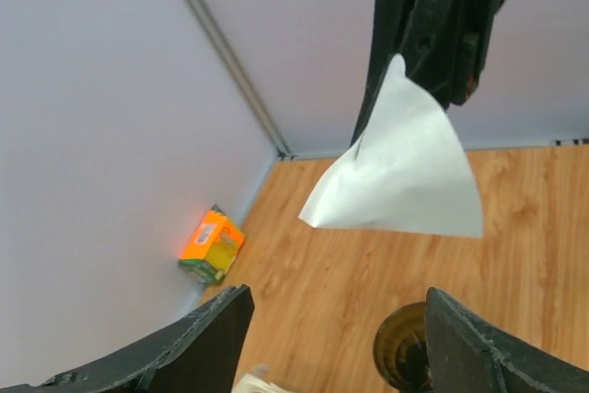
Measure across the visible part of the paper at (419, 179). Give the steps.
Actual span ≈ 9.1 cm
Endpoints: (356, 141), (481, 217)
Span in the image = sqrt((481 - 356)^2 + (217 - 141)^2) = 146 px
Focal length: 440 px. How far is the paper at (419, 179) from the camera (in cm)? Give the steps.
Distance = focal length * actual span / span in the image = 440 * 9.1 / 146 = 27.4 cm
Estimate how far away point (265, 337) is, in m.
0.771
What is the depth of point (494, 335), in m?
0.103
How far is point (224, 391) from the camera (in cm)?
12.3
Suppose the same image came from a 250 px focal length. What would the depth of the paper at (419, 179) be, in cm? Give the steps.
Distance = focal length * actual span / span in the image = 250 * 9.1 / 146 = 15.6 cm
